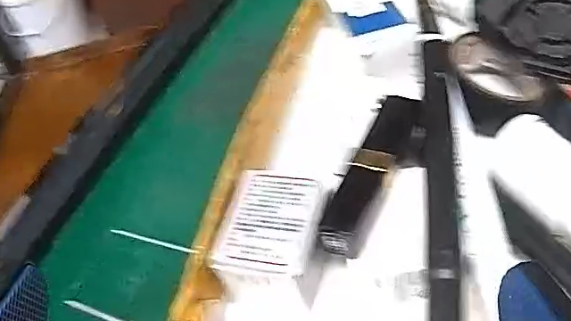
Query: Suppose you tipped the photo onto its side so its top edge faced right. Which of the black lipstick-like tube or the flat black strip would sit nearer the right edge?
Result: the black lipstick-like tube
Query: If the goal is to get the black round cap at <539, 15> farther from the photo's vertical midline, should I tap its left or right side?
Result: left
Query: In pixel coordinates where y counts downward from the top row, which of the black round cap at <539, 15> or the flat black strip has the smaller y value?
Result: the black round cap
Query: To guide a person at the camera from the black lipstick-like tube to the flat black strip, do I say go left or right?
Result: right
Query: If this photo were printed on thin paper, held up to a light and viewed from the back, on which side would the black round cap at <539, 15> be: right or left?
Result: left
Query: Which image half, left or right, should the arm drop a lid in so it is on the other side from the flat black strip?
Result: left
